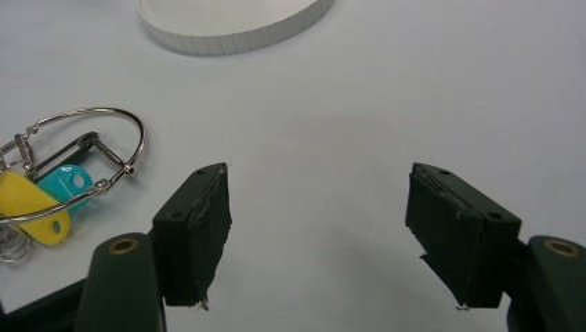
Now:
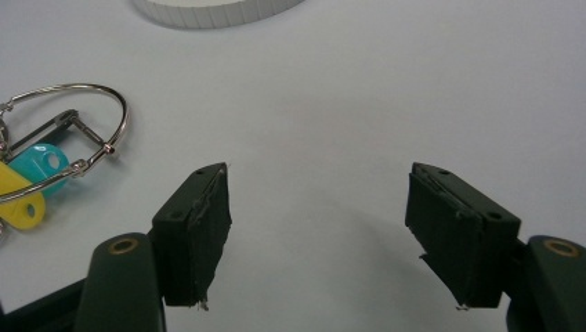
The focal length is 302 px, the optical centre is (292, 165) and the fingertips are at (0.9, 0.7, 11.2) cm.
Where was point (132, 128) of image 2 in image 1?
[149, 149]
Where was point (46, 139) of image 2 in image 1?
[69, 159]
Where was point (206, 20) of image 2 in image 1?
[217, 47]
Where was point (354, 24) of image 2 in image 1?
[357, 47]
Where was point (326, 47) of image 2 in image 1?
[331, 69]
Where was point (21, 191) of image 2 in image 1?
[49, 209]
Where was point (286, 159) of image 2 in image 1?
[290, 172]
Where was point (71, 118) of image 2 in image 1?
[93, 140]
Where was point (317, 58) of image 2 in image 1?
[321, 80]
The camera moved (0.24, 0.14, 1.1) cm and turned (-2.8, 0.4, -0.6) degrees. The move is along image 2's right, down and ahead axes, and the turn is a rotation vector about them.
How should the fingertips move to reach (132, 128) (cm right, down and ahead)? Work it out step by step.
Match in image 1: (149, 149)
Lens distortion: small
Corrected for the turn = (149, 149) rotated by (2.8, -0.4, 0.6) degrees = (146, 133)
Parallax in x = 146 - 132 = 14 px
Pixels from centre = 146 - 292 = -146 px
Depth = (focal length * move right - pixels from centre * move ahead) / parallax = (302 * 0.24 - (-146) * 1.1) / 14 = (72.48 - (-160.6)) / 14 = 233.08 / 14 = 16.6 cm
Right of the camera = (x - centre x) * depth / focal length = (132 - 292) * 16.6 / 302 = -8.8 cm
Down from the camera = (y - centre y) * depth / focal length = (128 - 165) * 16.6 / 302 = -2.0 cm
From the fingertips = (right, down, depth) - fingertips = (-8.8, -2.0, 16.6) - (0.9, 0.7, 11.2) = (-9.7, -2.7, 5.4) cm
Between the fingers? no
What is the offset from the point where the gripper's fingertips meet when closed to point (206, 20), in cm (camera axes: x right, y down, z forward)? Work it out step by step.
Match in image 1: (217, 47)
Lens distortion: small
Corrected for the turn = (217, 47) rotated by (2.8, -0.4, 0.6) degrees = (215, 29)
Parallax in x = 215 - 206 = 9 px, too small to triangulate
Depth by eye: about 19.6 cm
Right of the camera = (x - centre x) * depth / focal length = (206 - 292) * 19.6 / 302 = -5.6 cm
Down from the camera = (y - centre y) * depth / focal length = (20 - 165) * 19.6 / 302 = -9.4 cm
From the fingertips = (right, down, depth) - fingertips = (-5.6, -9.4, 19.6) - (0.9, 0.7, 11.2) = (-6.5, -10.1, 8.4) cm
Between the fingers? no
